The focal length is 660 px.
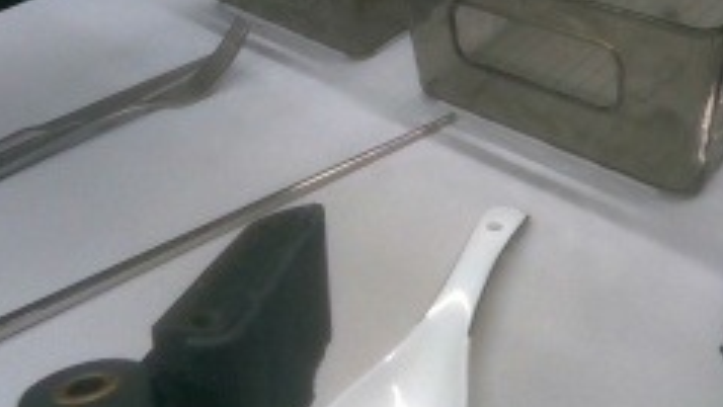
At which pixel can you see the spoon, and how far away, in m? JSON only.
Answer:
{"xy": [414, 387], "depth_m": 0.211}

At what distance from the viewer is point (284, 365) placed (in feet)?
0.271

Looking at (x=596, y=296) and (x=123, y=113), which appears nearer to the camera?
(x=596, y=296)

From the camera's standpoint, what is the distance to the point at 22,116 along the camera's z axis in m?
0.399

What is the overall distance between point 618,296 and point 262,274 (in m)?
0.178

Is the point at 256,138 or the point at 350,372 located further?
the point at 256,138

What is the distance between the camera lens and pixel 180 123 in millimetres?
364

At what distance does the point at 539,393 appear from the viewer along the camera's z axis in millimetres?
206

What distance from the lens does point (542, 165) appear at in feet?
0.927

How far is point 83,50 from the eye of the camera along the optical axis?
44.6 centimetres

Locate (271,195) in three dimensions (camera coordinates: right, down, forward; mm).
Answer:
(-38, -3, 306)

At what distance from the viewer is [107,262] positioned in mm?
297

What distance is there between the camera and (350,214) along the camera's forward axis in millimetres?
286

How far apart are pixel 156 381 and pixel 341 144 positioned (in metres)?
0.257

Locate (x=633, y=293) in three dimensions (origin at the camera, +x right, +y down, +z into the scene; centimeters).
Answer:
(9.7, 3.2, 22.5)

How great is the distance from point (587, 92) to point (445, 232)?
0.082m

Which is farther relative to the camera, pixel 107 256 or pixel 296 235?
pixel 107 256

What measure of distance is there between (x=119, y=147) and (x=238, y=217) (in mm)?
96
